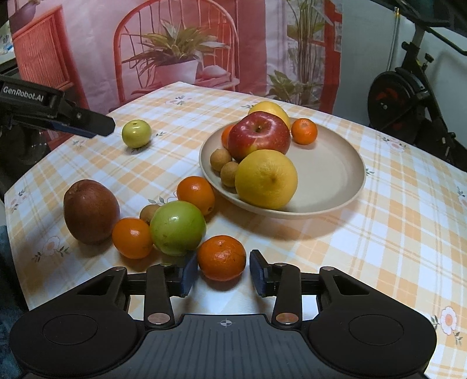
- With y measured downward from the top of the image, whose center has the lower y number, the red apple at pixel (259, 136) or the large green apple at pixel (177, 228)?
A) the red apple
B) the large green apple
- A
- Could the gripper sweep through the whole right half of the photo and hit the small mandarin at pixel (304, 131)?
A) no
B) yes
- B
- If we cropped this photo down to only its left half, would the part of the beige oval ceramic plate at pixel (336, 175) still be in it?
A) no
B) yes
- A
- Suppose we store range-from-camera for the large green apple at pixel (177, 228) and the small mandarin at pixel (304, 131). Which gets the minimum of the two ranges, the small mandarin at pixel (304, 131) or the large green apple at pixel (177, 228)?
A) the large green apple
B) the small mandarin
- A
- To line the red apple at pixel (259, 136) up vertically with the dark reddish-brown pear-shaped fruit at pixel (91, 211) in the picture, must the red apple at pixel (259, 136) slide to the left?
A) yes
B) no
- A
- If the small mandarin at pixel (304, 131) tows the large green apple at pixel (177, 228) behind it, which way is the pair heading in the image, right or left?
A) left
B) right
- B
